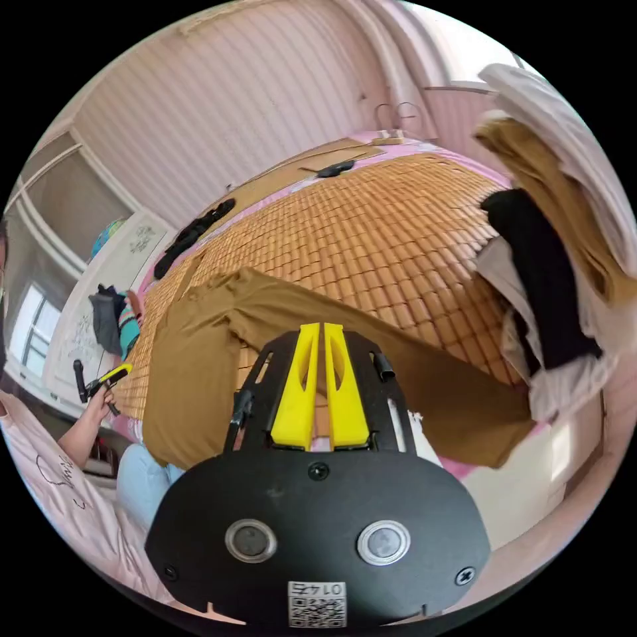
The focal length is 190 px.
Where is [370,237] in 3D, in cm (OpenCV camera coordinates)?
(13.2, -22.3, 43.8)

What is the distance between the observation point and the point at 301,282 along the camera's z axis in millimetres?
457

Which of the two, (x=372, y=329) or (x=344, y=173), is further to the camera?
(x=344, y=173)

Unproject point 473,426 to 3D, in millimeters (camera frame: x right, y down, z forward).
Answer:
(237, 156, 200)

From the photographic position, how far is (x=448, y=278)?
12.13 inches

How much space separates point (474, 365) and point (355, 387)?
0.928ft

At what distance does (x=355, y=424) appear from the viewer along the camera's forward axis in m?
0.061

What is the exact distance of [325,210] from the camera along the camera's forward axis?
22.85 inches

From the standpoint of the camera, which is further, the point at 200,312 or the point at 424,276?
the point at 200,312

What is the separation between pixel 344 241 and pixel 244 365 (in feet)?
1.347

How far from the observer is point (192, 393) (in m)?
0.448

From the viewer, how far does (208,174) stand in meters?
1.279

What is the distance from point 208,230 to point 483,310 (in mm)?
1445

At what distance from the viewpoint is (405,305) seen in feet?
1.069

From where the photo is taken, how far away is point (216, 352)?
47.6 centimetres

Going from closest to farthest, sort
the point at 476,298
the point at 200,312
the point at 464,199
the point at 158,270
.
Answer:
the point at 476,298
the point at 464,199
the point at 200,312
the point at 158,270

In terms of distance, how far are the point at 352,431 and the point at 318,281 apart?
40.2 centimetres

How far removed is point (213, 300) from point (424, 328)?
623mm

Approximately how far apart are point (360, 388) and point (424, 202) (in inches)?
23.56

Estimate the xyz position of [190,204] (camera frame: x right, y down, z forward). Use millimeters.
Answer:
(-1409, -1312, 1475)

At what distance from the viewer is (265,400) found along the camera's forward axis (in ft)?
0.231

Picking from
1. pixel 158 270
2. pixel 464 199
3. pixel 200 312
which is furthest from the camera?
pixel 158 270

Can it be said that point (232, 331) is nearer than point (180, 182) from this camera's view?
Yes
